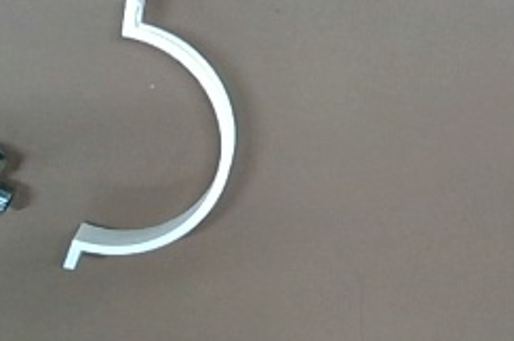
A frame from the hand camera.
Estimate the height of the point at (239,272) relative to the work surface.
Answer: Relative to the work surface, the height of the point at (239,272) is 0.0 centimeters.
